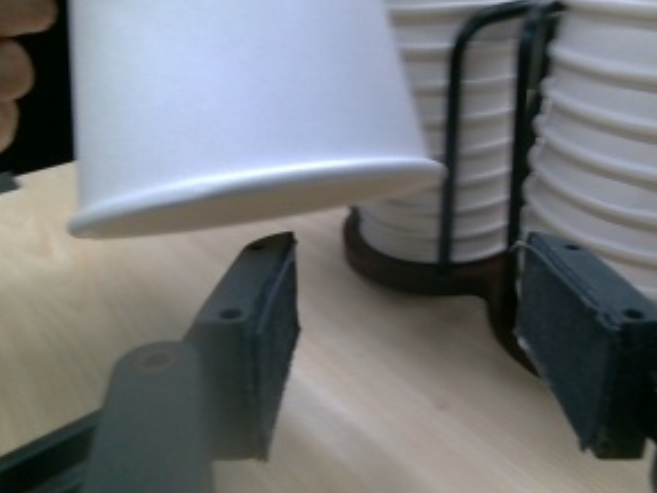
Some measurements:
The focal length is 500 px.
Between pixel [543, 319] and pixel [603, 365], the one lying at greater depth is pixel [543, 319].
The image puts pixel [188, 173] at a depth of 0.099 metres.
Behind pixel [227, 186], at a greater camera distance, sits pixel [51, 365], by 0.127 metres.
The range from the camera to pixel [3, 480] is 0.064 metres.
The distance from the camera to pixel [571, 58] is 0.152 metres.
